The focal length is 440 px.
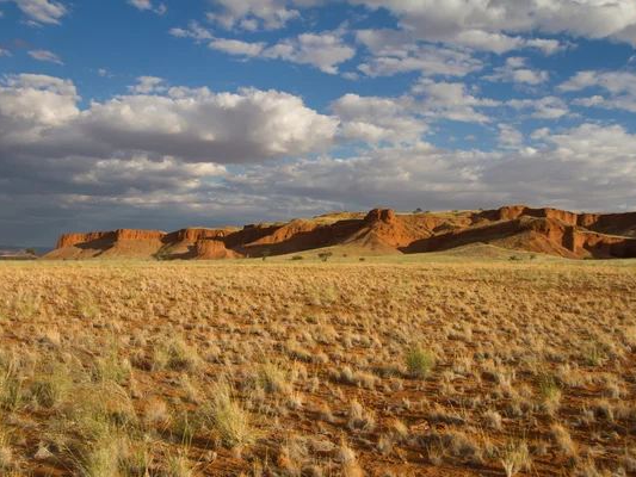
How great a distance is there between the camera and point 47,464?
457 centimetres

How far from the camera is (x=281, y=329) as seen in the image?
12627mm

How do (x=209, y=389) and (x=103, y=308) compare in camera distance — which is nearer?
(x=209, y=389)

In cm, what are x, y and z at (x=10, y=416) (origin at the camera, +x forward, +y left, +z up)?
(549, 383, -222)

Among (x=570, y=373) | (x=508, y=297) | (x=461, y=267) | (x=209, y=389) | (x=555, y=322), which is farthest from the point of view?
(x=461, y=267)

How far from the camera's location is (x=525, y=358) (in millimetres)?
9392

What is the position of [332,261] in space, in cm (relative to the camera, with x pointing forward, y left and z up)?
(6870, -220, -365)

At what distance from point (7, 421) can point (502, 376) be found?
24.5 ft

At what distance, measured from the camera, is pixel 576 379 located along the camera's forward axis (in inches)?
306

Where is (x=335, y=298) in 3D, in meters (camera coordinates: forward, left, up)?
(19.89, -0.80, -2.72)

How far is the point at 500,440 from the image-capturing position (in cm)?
539

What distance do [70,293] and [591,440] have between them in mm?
19892

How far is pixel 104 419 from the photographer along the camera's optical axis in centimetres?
532

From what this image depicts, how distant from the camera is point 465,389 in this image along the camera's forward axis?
7.51 metres

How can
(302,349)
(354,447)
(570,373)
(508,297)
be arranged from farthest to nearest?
1. (508,297)
2. (302,349)
3. (570,373)
4. (354,447)

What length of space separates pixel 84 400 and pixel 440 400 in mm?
5131

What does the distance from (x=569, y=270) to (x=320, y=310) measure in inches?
1341

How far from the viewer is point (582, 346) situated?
1073cm

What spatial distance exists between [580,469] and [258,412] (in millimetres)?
3881

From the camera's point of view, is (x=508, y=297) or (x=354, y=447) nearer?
(x=354, y=447)

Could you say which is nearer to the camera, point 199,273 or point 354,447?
point 354,447

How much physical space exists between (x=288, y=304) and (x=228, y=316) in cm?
369

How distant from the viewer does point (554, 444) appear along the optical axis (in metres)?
5.32
